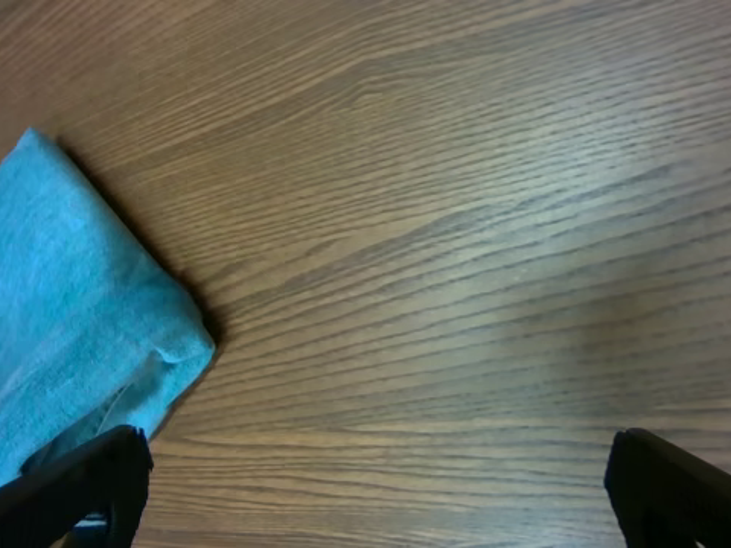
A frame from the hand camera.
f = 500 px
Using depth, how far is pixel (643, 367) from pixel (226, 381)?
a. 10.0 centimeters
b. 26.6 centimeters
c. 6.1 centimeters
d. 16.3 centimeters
b.
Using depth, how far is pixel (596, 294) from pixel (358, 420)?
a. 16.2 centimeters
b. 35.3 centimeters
a.
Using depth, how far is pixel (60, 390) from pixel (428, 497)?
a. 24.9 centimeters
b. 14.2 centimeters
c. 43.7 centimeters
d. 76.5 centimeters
a.
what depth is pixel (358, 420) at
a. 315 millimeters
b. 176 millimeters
a.
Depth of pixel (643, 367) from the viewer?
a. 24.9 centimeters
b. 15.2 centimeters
a.
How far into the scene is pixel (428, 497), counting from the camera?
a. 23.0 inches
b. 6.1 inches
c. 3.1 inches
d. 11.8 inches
d.
